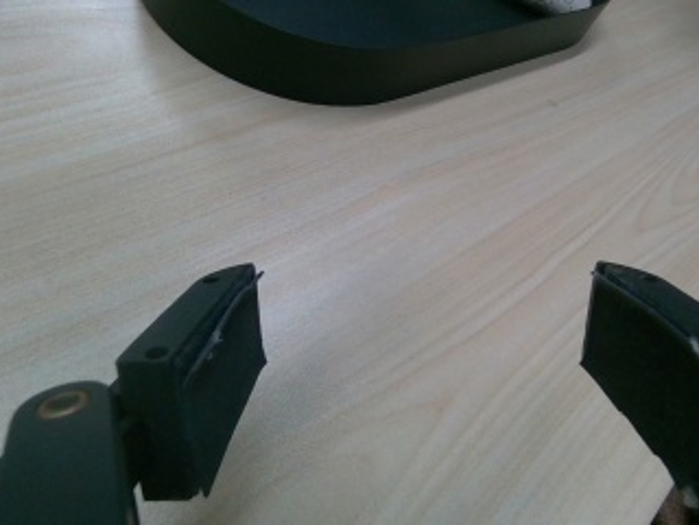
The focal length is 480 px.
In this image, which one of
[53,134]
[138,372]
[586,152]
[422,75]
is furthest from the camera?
[586,152]

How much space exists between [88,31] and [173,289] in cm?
11.2

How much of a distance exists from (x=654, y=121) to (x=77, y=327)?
30.8cm

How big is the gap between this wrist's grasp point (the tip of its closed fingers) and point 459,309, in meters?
0.060

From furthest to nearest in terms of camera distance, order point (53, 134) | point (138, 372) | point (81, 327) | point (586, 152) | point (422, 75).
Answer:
1. point (586, 152)
2. point (422, 75)
3. point (53, 134)
4. point (81, 327)
5. point (138, 372)

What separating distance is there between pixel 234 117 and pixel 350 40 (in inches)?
3.09

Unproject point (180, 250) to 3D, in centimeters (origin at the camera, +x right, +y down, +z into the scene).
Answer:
(-5.2, -0.4, 15.0)

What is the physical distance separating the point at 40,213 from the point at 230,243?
5.4 cm

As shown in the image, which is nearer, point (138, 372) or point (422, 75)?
point (138, 372)

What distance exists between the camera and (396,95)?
0.691 feet

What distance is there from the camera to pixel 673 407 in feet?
0.238

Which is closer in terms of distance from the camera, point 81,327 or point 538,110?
point 81,327

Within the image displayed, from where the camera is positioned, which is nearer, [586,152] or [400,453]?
[400,453]

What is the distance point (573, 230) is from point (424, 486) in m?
0.130

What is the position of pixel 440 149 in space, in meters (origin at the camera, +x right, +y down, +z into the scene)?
(0.040, -0.049, 0.205)

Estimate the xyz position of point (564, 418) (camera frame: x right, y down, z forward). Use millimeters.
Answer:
(73, 53, 156)

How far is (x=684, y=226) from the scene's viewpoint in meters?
0.229

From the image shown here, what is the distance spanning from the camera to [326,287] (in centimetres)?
15.7

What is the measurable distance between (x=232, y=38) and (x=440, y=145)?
93 millimetres

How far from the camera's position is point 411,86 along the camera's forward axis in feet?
0.693

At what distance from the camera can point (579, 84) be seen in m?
0.266

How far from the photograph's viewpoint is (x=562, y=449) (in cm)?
15.1

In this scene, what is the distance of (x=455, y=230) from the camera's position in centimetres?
18.5

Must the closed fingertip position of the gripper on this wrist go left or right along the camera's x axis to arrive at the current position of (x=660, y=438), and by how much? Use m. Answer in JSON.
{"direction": "right", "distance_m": 0.036}

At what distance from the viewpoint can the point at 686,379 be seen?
6.9cm

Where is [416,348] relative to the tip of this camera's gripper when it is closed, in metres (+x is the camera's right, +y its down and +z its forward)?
(0.005, 0.021, 0.042)

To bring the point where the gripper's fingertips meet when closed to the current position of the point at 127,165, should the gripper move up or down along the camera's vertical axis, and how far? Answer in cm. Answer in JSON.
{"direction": "up", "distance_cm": 3.9}
